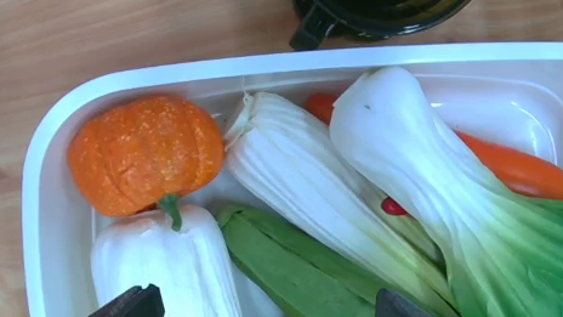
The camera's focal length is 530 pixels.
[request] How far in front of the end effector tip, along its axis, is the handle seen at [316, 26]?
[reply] 17.9 cm
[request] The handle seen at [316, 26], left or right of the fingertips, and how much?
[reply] right 2.7 cm
